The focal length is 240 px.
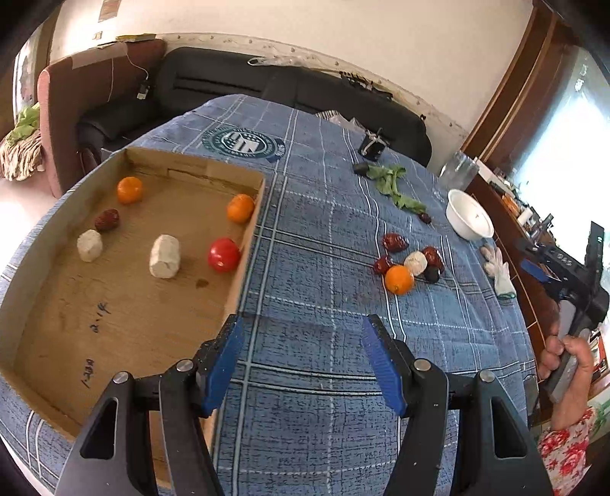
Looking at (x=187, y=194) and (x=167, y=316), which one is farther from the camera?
(x=187, y=194)

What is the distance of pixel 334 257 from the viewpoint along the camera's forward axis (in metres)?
0.273

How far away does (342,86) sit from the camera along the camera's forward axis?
1067 mm

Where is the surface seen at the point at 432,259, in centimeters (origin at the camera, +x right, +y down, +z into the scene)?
(19.1, 0.4, 31.4)

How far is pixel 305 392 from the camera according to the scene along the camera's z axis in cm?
16.5

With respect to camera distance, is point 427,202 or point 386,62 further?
point 386,62

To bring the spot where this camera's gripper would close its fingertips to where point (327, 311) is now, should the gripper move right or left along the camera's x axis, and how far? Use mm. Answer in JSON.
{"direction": "right", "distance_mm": 23}

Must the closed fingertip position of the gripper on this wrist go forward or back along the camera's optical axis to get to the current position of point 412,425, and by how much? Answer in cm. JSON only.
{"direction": "back", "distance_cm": 8.3}

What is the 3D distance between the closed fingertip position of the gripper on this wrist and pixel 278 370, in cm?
7.1

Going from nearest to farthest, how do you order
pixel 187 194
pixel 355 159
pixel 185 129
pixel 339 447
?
1. pixel 339 447
2. pixel 187 194
3. pixel 185 129
4. pixel 355 159

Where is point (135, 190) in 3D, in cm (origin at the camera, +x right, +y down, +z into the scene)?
(-18.5, -7.3, 20.1)

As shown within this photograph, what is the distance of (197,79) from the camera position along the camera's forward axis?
1.007 m

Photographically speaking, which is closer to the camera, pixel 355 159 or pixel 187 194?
pixel 187 194

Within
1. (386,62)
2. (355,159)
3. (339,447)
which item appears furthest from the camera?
(386,62)

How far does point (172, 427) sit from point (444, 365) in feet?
0.929

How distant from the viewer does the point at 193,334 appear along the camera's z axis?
0.160 m

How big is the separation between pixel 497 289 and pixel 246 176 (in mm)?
518

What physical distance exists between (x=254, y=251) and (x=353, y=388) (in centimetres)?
16.3

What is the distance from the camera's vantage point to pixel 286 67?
3.321 feet

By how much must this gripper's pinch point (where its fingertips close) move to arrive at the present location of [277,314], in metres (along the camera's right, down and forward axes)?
(-0.023, 0.016, 0.071)

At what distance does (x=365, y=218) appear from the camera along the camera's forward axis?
32.1cm

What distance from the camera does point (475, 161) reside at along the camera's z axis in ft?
3.016

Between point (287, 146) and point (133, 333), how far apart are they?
406mm

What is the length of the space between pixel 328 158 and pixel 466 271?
348mm

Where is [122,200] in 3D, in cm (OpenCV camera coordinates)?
(-20.0, -6.2, 19.6)

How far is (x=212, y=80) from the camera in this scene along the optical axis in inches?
40.11

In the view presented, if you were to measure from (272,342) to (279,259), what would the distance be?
9.0 cm
